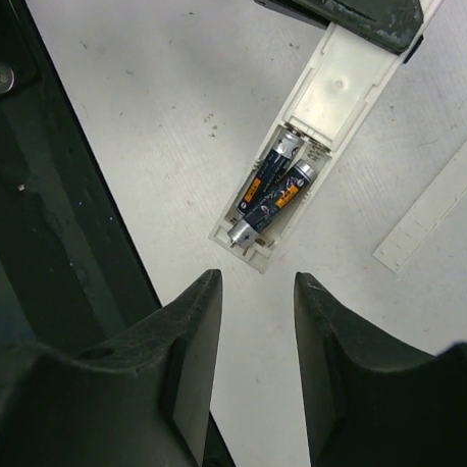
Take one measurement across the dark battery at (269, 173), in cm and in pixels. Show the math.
Physical size ≈ 3.7 cm
Edge pixels: (246, 212), (293, 134)
Size in the image = √((293 - 246)² + (212 - 134)²) = 91 px
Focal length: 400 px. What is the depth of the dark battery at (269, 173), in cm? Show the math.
Distance = focal length · physical size / size in the image = 400 · 3.7 / 91 = 16.3 cm
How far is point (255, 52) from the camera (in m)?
0.37
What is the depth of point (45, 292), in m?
0.40
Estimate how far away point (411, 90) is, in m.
0.36
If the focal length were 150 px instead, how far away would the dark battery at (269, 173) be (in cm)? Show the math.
Distance = focal length · physical size / size in the image = 150 · 3.7 / 91 = 6.1 cm
